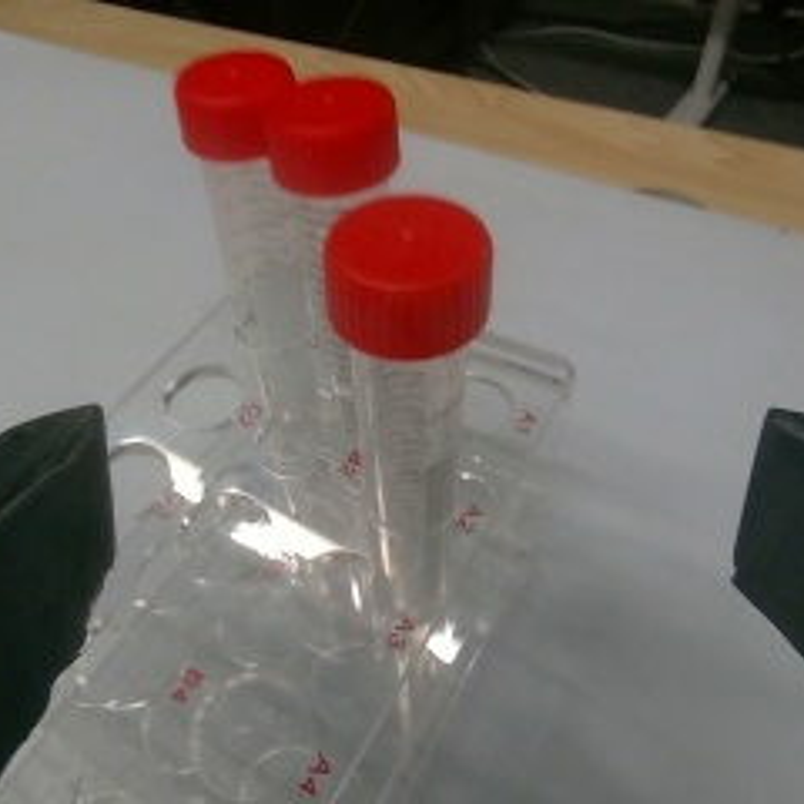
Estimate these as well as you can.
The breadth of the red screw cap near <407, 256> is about nineteen millimetres.
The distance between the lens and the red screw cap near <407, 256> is eighty-four millimetres.
